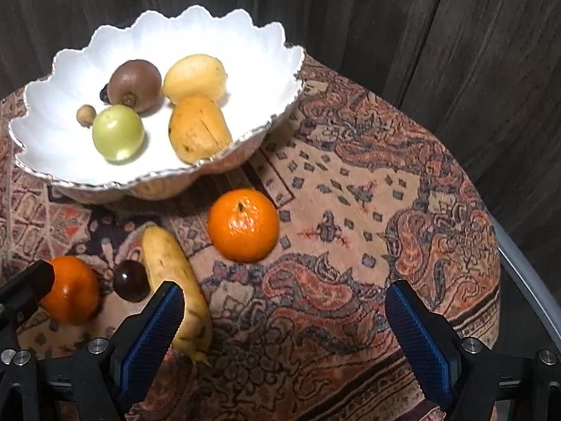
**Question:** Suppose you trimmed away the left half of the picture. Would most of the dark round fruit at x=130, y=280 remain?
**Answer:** No.

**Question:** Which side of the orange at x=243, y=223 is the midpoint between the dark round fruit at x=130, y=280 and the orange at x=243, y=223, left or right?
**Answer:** Left.

